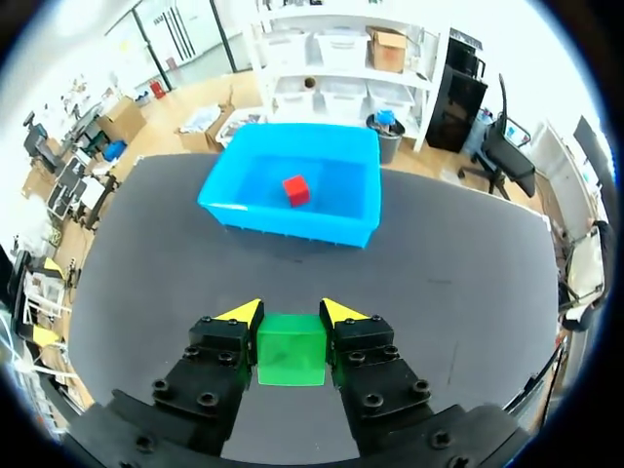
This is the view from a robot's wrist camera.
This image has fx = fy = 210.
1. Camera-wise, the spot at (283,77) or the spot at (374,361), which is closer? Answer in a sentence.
That's the spot at (374,361).
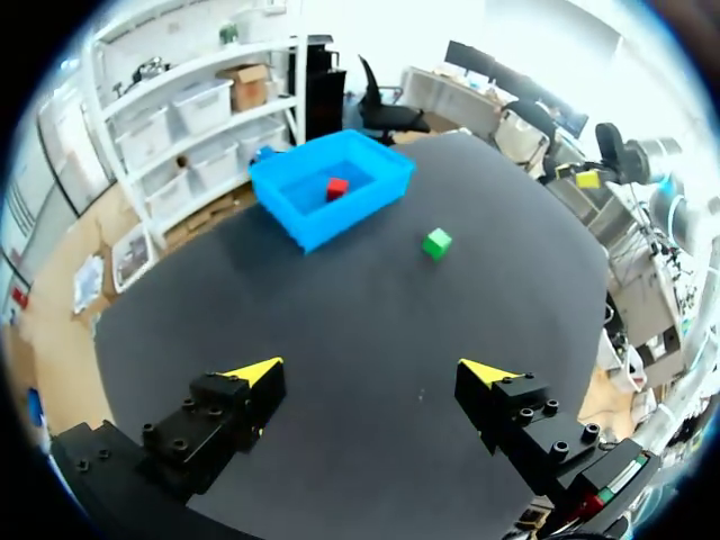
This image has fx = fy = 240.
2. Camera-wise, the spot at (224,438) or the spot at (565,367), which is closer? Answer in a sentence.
That's the spot at (224,438).
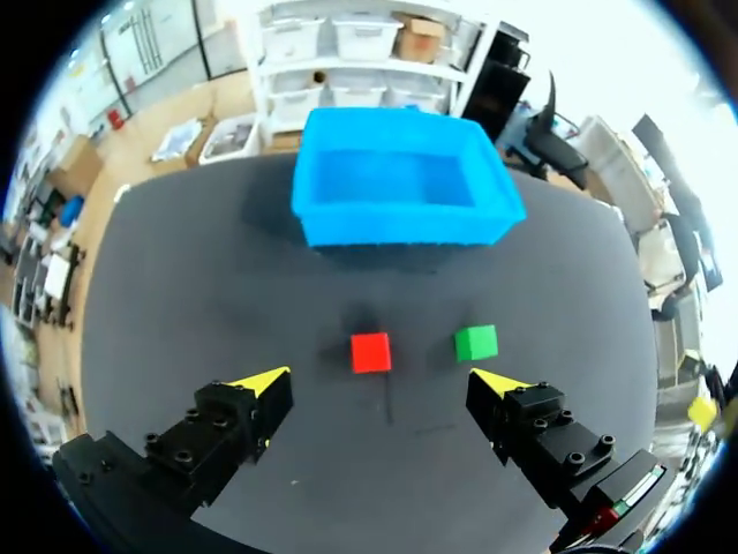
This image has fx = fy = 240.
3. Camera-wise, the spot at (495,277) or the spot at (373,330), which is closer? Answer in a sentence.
That's the spot at (373,330).
